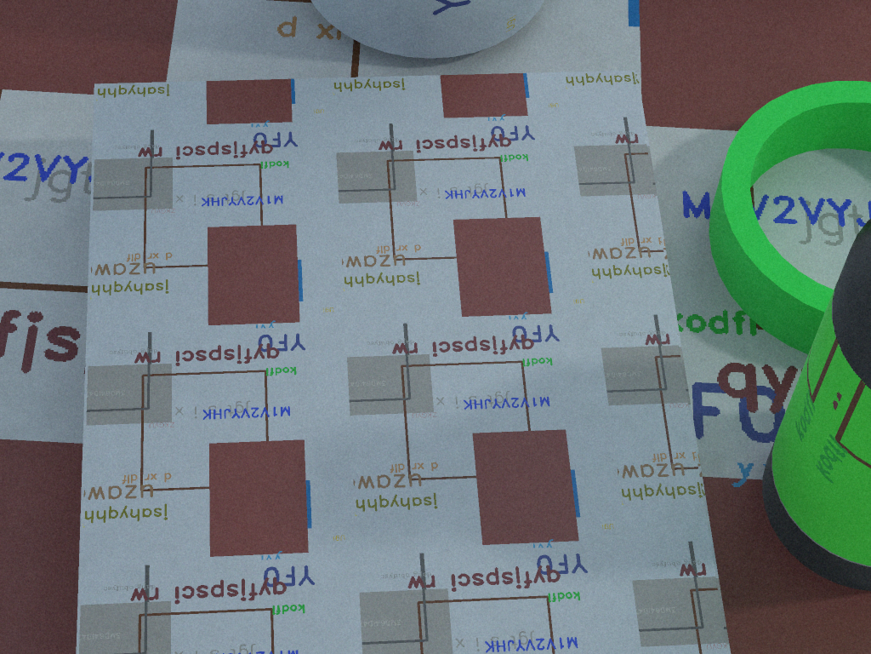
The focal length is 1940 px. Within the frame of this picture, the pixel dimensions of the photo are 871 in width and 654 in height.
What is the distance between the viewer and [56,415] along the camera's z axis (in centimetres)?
57.3

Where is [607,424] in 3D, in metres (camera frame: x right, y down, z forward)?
(0.048, 0.027, 0.542)

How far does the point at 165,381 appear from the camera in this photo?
21.37 inches

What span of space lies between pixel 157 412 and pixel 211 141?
0.313 ft

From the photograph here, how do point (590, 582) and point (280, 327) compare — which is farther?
point (280, 327)

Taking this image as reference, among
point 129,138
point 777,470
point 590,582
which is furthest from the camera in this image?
point 129,138

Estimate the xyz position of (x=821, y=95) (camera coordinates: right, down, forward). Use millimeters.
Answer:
(124, -74, 620)

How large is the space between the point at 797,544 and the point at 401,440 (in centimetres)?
11.8

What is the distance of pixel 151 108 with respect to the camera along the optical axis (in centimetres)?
59.4

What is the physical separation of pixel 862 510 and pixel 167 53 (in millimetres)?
280

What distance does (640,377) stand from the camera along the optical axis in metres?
0.550

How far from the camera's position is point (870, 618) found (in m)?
0.549

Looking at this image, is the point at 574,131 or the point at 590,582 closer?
the point at 590,582

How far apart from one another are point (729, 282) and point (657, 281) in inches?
1.77

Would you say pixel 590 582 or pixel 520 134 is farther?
pixel 520 134

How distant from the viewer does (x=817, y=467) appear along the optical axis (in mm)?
521

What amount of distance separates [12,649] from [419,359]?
13.8 cm

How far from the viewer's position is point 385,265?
0.567 metres

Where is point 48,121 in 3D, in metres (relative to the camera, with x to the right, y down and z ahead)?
(-0.126, -0.067, 0.631)

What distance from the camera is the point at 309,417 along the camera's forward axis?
21.21 inches

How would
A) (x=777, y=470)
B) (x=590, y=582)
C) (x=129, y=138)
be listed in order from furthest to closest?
(x=129, y=138)
(x=777, y=470)
(x=590, y=582)

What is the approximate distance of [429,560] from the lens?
1.696 feet

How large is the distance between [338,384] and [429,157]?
0.278 feet
